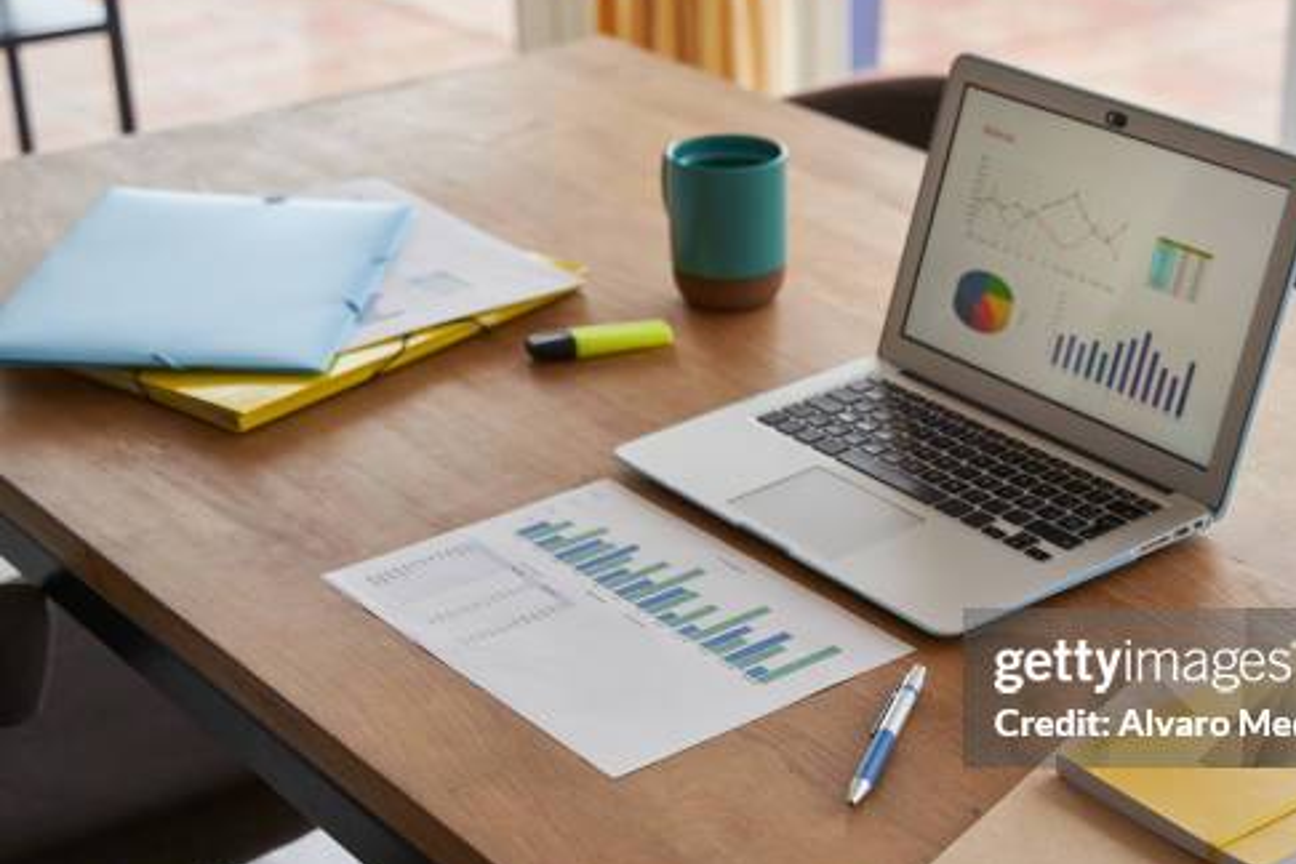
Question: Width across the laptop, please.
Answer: 0.3 m

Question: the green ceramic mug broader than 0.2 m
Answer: no

